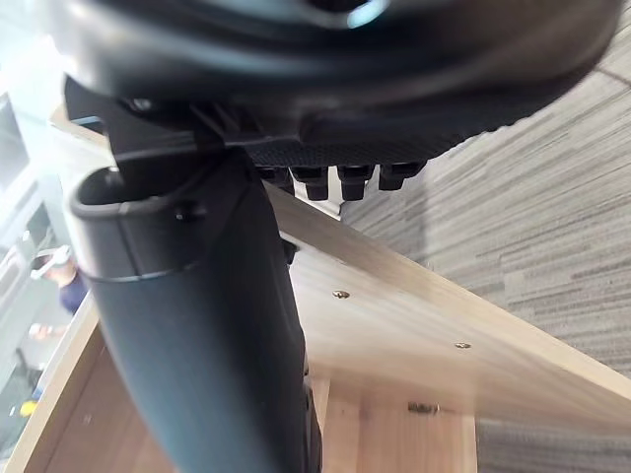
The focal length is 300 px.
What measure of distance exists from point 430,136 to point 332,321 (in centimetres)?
14.8

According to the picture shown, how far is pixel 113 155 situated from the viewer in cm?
5.0

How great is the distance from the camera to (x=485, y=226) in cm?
98.2

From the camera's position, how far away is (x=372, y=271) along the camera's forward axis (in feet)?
0.410

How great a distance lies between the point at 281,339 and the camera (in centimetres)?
7.1

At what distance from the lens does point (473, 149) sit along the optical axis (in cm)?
117.2

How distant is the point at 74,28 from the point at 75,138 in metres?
0.077

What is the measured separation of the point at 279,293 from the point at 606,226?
36.57 inches

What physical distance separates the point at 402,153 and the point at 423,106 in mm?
21

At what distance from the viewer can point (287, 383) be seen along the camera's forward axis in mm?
73

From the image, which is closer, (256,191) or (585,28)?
(585,28)

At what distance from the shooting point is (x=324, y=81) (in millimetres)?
46

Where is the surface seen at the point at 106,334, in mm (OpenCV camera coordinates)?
(-42, 18, 58)

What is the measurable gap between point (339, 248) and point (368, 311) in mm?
55

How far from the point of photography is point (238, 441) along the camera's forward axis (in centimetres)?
6.6

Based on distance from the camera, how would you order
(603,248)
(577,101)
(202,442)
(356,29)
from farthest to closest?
(577,101) > (603,248) > (202,442) > (356,29)

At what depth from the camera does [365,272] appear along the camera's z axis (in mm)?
124

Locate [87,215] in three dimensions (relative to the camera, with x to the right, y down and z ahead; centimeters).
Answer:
(-3.7, -0.4, 4.6)

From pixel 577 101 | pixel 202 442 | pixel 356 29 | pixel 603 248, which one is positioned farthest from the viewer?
pixel 577 101

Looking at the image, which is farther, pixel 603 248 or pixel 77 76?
pixel 603 248

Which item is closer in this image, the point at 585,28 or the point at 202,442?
the point at 585,28

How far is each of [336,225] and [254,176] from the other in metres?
0.067

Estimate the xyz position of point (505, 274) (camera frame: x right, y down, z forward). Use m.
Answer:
(0.524, 0.095, 0.858)
